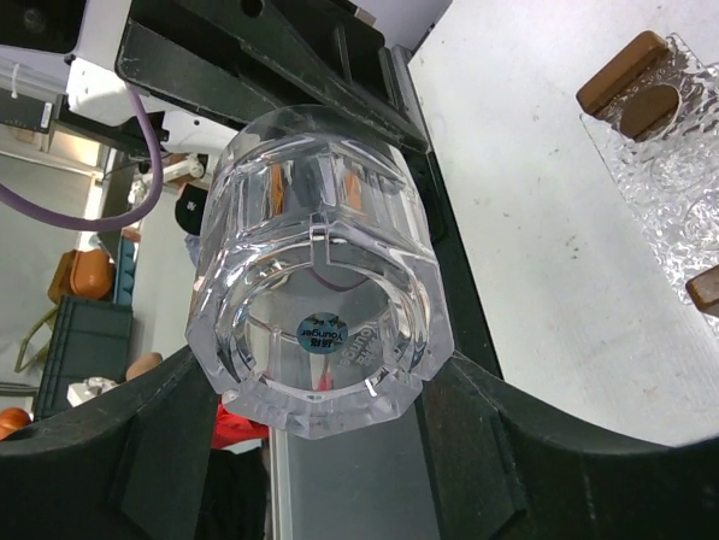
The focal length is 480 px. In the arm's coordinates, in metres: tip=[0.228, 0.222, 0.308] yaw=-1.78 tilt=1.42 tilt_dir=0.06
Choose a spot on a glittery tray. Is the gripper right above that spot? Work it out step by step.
Glittery tray: pixel (671, 158)
Spot straight below the gripper: right of the picture
Offset right in the picture ~ 0.006 m, ignoring height (the point only appears left of the landing spot because of the viewpoint)
Offset up in the picture ~ 0.186 m
Picture right, in the arm's axes = (cos(yaw), sin(yaw)) = (cos(-1.78), sin(-1.78)) = (-0.208, -0.978)
Picture up, in the arm's axes = (-sin(yaw), cos(yaw)) = (0.978, -0.208)
Move = offset right * picture right + offset up * picture up = 0.006 * (-0.208, -0.978) + 0.186 * (0.978, -0.208) = (0.181, -0.045) m
New position = tip + move = (0.228, 0.222) + (0.181, -0.045) = (0.409, 0.177) m
Distance to move = sqrt(0.181**2 + (-0.045)**2) = 0.187 m
Lined up (within 0.02 m)? 0.187 >= 0.02, so no
